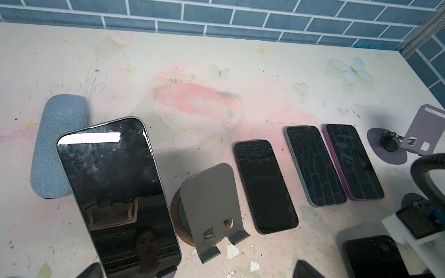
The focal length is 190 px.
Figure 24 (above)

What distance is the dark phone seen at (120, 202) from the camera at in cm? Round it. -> 16
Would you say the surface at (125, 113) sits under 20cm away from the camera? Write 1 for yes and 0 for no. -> 0
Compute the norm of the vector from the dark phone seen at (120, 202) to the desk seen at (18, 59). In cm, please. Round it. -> 40
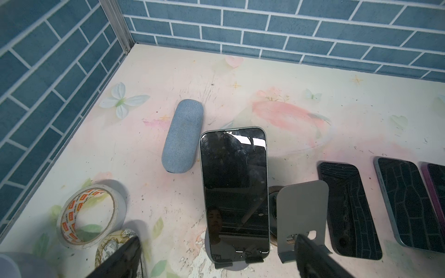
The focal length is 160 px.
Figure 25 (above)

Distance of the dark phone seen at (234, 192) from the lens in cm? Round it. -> 17
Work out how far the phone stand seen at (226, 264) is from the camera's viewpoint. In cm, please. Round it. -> 18
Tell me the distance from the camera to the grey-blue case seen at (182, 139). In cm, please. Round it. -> 30
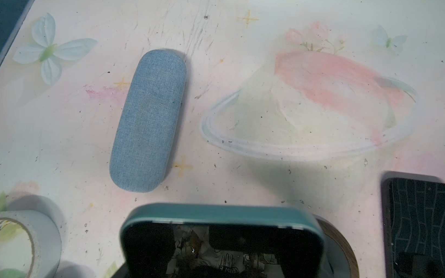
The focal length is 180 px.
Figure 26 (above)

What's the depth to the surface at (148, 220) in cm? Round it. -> 6
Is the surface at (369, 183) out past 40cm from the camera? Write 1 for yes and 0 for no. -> 0
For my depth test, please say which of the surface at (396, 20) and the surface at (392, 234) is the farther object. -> surface at (396, 20)
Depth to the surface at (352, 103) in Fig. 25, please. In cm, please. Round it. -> 39
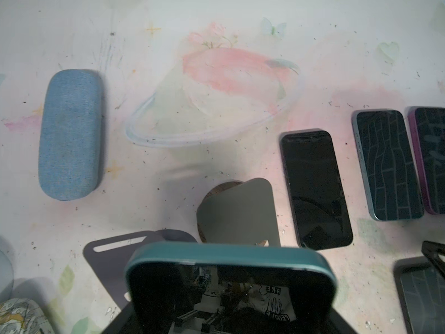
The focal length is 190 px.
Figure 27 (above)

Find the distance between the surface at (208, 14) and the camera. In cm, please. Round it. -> 33
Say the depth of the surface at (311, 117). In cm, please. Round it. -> 28
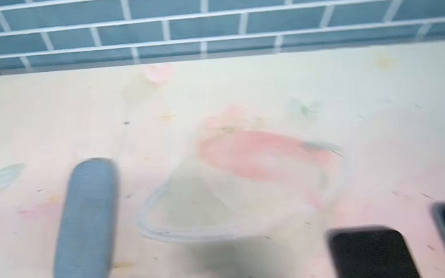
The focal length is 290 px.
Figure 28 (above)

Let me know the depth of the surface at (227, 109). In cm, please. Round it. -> 46
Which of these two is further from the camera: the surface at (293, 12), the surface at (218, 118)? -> surface at (293, 12)
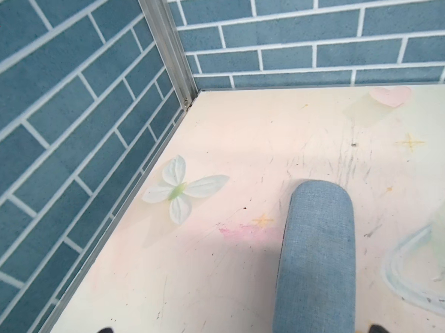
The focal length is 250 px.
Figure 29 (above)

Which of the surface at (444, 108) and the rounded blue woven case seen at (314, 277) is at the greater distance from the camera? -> surface at (444, 108)
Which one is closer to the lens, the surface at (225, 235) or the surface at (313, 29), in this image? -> surface at (225, 235)
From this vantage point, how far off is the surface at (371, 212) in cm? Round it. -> 25
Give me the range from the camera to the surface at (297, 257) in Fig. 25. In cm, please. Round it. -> 9
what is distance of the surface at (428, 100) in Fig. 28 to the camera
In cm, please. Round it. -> 48
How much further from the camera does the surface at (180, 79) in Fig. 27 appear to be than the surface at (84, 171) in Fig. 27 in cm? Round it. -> 7
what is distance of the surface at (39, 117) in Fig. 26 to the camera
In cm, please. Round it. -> 24
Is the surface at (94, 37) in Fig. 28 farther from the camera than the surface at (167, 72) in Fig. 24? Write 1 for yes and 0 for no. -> 1
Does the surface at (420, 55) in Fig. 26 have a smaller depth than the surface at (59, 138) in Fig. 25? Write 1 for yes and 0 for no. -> 1
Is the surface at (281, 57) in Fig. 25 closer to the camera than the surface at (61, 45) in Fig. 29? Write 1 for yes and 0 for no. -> 0
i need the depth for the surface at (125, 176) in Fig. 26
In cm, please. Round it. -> 19
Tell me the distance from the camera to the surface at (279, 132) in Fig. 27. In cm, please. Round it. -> 27
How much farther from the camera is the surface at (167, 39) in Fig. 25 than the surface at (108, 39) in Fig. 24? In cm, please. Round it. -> 9
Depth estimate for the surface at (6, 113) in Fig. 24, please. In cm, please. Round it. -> 28
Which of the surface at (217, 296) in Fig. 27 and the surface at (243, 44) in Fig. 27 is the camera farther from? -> surface at (243, 44) in Fig. 27
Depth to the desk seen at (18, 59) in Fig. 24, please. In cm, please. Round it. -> 33
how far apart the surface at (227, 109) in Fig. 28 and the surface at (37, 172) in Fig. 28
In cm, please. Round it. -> 29
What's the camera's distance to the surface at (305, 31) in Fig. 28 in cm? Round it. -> 56
